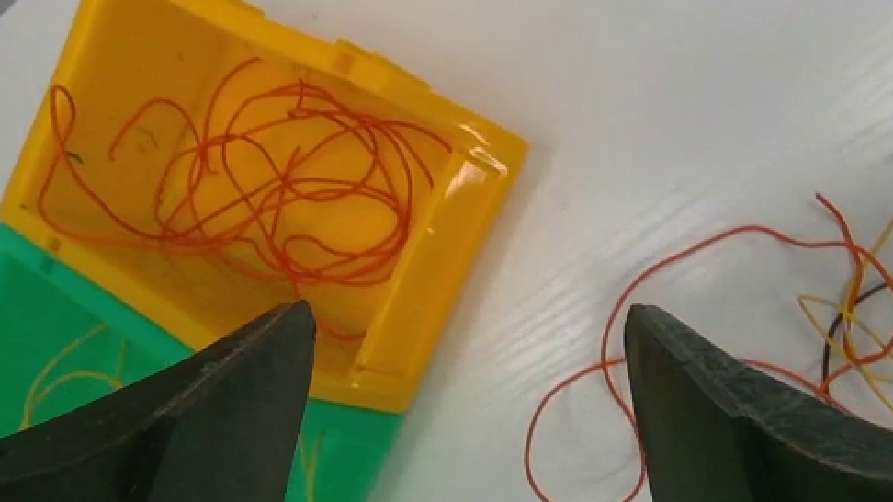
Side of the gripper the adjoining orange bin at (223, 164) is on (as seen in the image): left
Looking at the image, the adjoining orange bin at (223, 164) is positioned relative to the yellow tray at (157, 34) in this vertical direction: down.
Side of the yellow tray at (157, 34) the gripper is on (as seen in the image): right
